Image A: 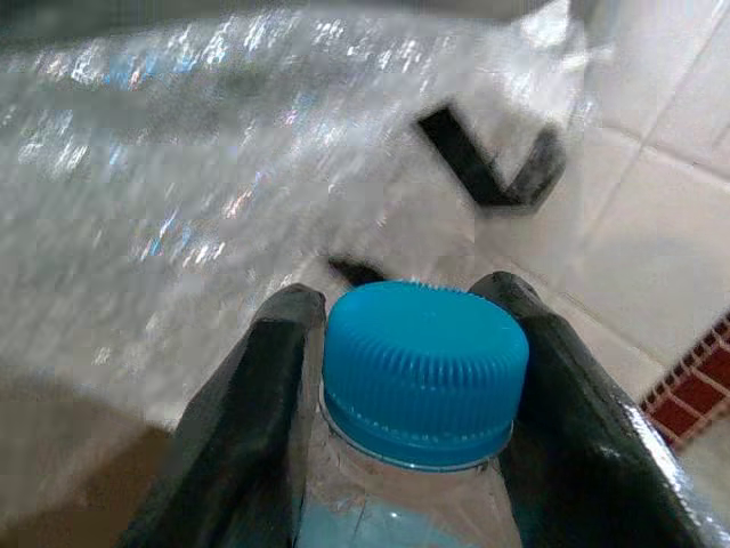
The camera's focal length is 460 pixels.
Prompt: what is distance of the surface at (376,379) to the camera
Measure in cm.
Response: 6.4 cm.

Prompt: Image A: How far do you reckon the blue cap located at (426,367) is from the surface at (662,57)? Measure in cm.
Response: 60.9 cm.

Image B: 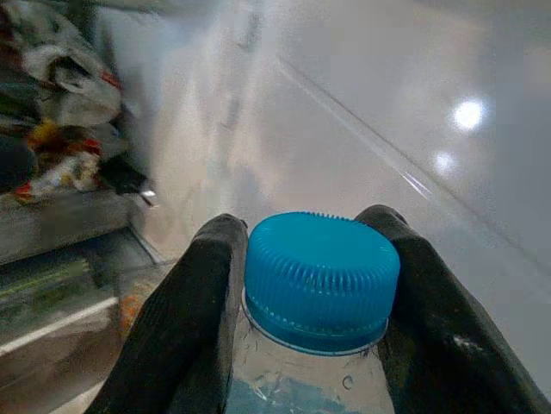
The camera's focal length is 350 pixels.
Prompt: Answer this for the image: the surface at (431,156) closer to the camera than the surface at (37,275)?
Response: Yes.

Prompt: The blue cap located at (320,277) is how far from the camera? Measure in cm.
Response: 6.1 cm.

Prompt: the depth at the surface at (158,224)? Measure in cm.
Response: 54.2 cm.

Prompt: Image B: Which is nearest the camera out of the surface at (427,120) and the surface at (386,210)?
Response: The surface at (386,210).

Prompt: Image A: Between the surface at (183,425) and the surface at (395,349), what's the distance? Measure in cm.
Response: 3.0 cm.

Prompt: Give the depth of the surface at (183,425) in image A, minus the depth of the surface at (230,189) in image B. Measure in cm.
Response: -30.7 cm.

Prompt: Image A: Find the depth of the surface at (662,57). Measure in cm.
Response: 51.3 cm.

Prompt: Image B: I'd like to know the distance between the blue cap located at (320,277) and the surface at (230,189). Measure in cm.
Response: 31.4 cm.

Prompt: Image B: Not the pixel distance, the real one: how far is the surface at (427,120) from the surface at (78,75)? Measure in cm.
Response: 42.4 cm.

